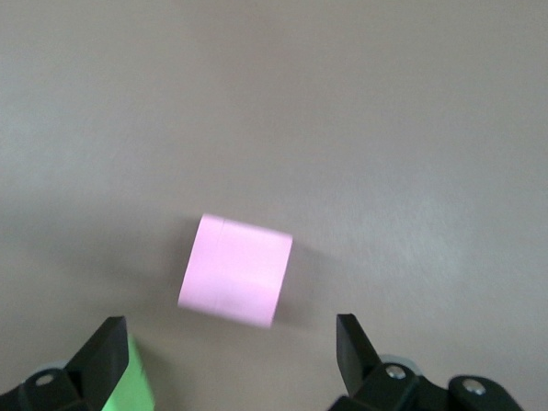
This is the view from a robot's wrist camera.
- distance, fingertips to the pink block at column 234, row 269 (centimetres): 7.1
